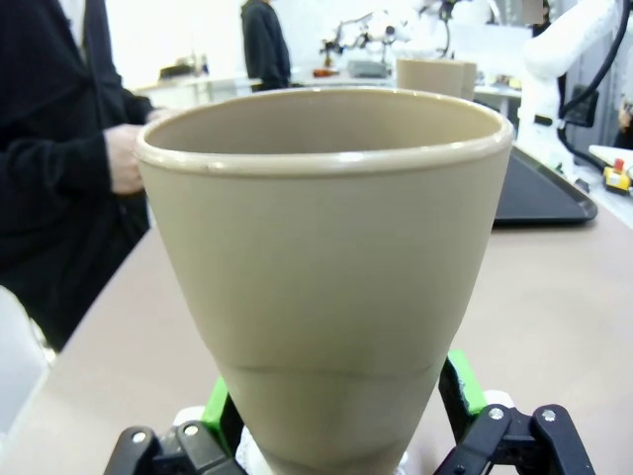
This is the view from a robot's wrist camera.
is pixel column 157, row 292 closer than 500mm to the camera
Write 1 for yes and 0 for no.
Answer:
1
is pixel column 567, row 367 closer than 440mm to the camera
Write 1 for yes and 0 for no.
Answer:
1
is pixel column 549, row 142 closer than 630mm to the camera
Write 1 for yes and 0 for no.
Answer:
0
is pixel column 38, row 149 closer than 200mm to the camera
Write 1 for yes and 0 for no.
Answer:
0
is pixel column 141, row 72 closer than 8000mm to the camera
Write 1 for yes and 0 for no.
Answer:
1
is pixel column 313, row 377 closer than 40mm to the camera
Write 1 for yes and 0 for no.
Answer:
0
